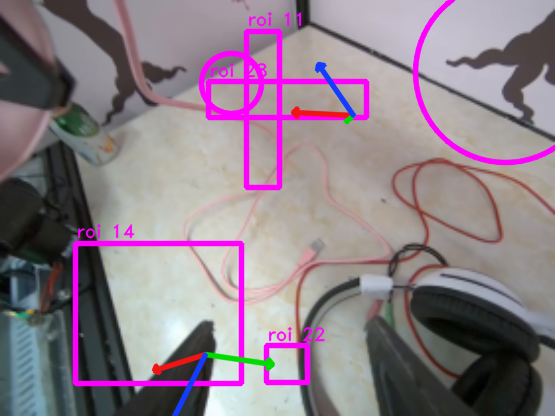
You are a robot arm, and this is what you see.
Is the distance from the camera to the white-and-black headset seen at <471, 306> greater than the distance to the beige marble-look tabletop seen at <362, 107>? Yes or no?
No.

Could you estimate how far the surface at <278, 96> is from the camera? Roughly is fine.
Around 54 centimetres.

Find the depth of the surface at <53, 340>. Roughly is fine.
Around 34 centimetres.

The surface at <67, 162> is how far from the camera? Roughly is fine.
Around 54 centimetres.

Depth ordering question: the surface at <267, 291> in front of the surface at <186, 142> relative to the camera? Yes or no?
Yes.

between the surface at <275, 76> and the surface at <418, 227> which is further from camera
The surface at <275, 76>.

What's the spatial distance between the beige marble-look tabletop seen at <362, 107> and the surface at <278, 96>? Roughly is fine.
Around 20 centimetres.

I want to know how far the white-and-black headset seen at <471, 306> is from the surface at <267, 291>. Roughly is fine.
Around 23 centimetres.

